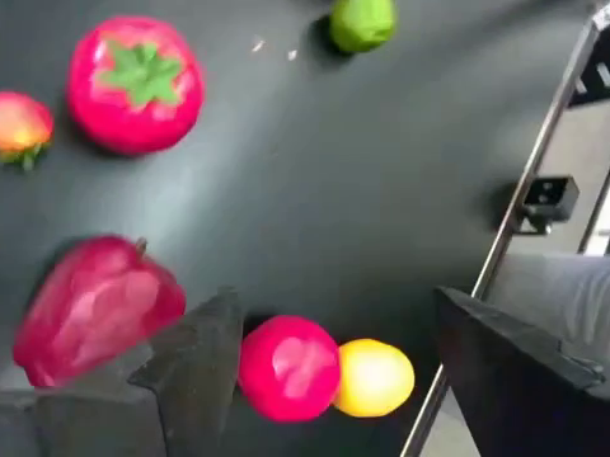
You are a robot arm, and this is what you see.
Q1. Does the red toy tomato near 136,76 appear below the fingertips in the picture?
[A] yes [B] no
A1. B

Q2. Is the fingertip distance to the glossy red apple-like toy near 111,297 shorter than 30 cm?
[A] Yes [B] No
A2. A

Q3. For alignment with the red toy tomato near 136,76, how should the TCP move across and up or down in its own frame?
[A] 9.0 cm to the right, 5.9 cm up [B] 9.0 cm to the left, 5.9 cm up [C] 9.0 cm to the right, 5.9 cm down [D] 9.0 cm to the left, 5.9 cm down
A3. B

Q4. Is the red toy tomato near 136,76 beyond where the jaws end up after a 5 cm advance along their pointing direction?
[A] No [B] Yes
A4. B

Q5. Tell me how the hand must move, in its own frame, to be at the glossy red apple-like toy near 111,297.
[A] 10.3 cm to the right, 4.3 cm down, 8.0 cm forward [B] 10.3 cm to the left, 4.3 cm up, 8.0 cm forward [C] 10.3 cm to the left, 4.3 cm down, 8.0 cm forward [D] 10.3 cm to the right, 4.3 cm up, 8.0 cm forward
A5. C

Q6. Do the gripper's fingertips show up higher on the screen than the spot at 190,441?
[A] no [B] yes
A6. B

